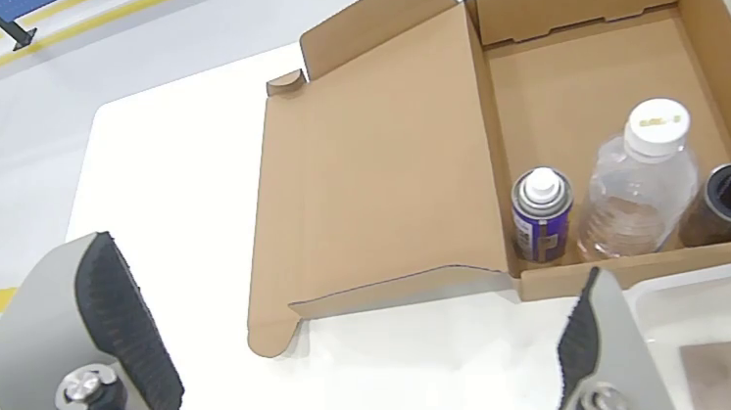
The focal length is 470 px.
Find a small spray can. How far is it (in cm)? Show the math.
Pixel: (542, 197)
Edges: (513, 215), (569, 215)
Size in pixels = 569 − 513 = 56 px
True size ≈ 4.1 cm
Distance from the camera = focal length × true size ÷ size in pixels = 470 × 4.1 ÷ 56 = 34.4 cm
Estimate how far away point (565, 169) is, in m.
0.450
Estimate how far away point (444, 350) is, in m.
0.422
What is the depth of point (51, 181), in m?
1.957
